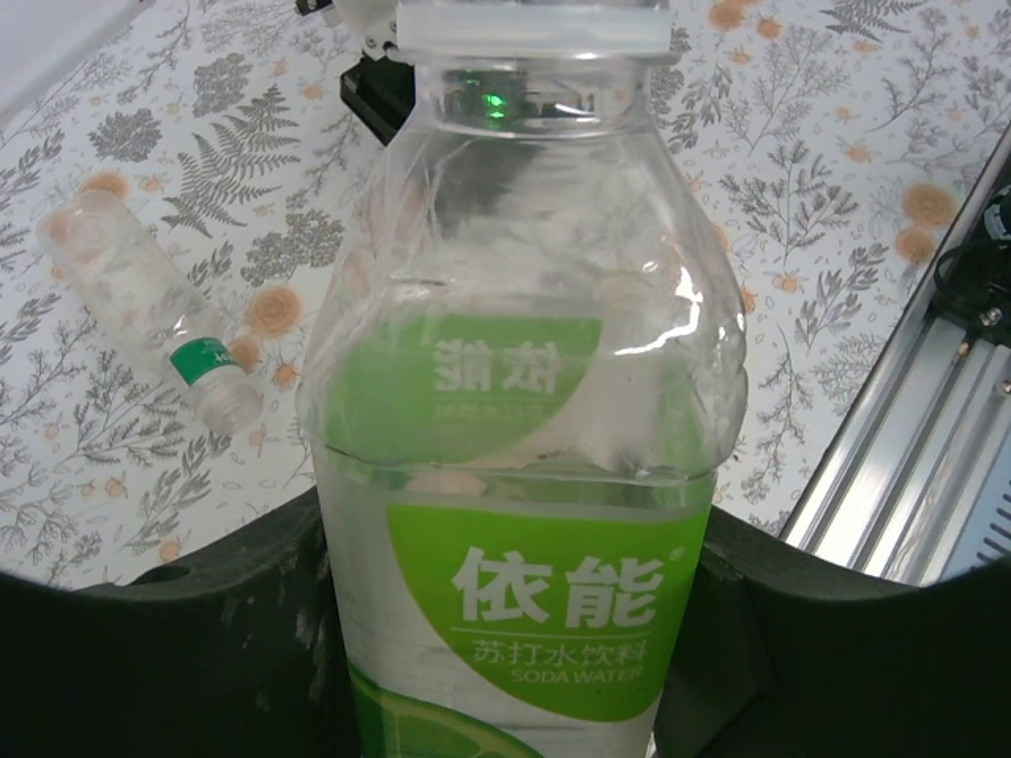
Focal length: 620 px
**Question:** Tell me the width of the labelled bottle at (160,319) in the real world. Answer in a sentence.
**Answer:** Width-wise, the labelled bottle at (160,319) comes in at 2.4 inches.

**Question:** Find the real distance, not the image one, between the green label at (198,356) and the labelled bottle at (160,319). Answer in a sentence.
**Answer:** From the green label at (198,356) to the labelled bottle at (160,319) it is 1.5 inches.

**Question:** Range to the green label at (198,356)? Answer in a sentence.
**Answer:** From where the picture was taken, the green label at (198,356) is about 15.6 inches away.

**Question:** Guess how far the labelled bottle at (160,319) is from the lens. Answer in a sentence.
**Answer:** Relative to the camera, the labelled bottle at (160,319) sits at a depth of 15.9 inches.

